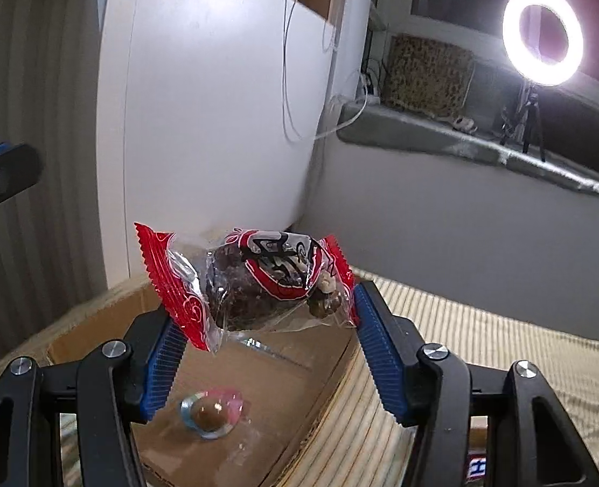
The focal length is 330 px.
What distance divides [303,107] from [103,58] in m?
0.510

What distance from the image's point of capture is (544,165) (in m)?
0.633

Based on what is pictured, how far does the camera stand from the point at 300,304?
4.16 inches

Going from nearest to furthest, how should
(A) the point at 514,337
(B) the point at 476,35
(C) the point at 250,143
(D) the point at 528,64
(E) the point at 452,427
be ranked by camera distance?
1. (E) the point at 452,427
2. (A) the point at 514,337
3. (C) the point at 250,143
4. (D) the point at 528,64
5. (B) the point at 476,35

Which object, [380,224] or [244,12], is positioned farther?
[380,224]

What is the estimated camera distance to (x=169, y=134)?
0.342 m

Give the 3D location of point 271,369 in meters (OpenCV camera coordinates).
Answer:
(-0.023, 0.111, 0.278)

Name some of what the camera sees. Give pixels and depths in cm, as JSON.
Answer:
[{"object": "round pink-wrapped sweet", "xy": [211, 412], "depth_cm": 20.6}, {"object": "striped bedcover", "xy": [507, 355], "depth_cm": 33.0}, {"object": "cardboard box", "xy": [275, 447], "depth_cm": 21.1}, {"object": "dark chocolate snack", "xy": [253, 285], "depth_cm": 10.3}]

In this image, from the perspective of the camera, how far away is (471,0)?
3.405ft

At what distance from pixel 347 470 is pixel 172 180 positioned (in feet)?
1.168

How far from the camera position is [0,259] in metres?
0.285

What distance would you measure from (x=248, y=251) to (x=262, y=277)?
1.1 centimetres

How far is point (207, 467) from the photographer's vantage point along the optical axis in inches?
7.19

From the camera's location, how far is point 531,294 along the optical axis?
74.5 cm

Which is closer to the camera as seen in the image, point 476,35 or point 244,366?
point 244,366

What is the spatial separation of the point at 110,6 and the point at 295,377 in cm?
35.8

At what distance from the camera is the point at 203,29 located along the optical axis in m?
0.315

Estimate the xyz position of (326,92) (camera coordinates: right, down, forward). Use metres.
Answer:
(0.074, -0.374, 0.773)
